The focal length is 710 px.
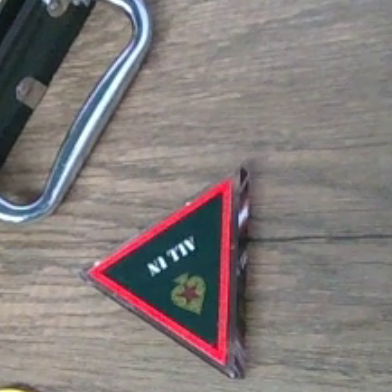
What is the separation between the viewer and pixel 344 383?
21.5 centimetres

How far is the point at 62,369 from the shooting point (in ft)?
0.832

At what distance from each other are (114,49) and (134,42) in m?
0.017

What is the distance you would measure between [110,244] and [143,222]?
0.050 feet

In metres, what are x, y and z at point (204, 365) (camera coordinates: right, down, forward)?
(0.002, 0.055, 0.233)

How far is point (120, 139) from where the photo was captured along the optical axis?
274 mm

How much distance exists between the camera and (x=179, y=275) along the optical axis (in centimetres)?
23.5

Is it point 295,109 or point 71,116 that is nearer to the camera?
point 295,109

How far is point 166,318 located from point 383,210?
0.244 feet

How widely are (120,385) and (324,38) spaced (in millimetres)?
138

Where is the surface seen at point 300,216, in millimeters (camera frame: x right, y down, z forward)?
(32, 6, 236)

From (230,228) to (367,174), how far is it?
4.5 cm

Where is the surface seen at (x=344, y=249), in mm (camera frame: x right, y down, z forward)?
(44, 17, 227)

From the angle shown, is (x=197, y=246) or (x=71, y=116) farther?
(x=71, y=116)

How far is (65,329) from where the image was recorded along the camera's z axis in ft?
0.847

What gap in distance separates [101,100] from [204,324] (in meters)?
0.099

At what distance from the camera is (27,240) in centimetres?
27.8

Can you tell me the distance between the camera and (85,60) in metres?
0.295

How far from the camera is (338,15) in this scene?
0.252 meters

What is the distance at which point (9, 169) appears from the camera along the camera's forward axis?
29.4cm
